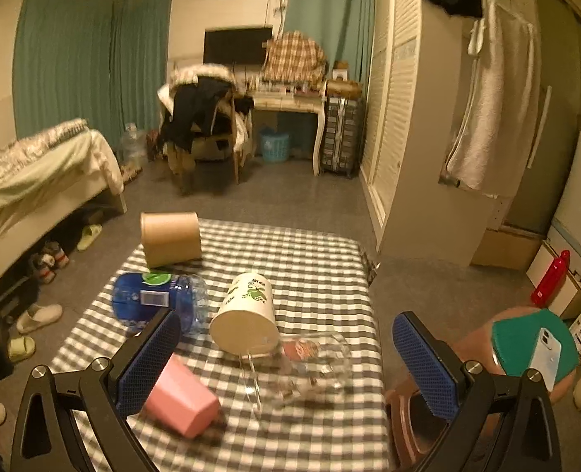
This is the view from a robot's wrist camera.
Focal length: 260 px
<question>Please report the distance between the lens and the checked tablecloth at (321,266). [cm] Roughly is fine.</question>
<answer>40</answer>
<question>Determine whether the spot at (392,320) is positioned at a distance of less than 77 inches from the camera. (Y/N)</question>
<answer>Y.</answer>
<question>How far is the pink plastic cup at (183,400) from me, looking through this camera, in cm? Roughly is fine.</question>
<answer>16</answer>
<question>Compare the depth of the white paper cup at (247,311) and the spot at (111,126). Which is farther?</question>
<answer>spot at (111,126)</answer>
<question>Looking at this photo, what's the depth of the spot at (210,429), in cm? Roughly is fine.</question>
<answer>18</answer>
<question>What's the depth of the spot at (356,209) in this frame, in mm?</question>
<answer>1729</answer>
